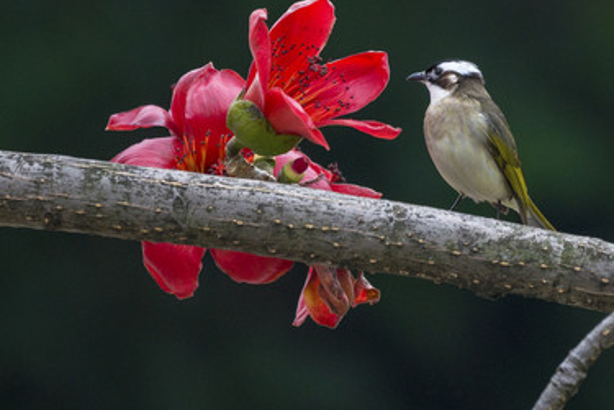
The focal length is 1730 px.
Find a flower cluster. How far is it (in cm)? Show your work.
Position in the image: (257, 127)
Endpoints: (231, 277), (300, 2)
Apparent size = √((300 - 231)² + (277 - 2)²) = 284 px
Real size ≈ 22.3 cm
Depth = focal length × real size / apparent size = 1730 × 22.3 / 284 = 135.8 cm
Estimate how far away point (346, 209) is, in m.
1.282
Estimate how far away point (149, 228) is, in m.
1.265
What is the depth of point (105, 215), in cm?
126.2
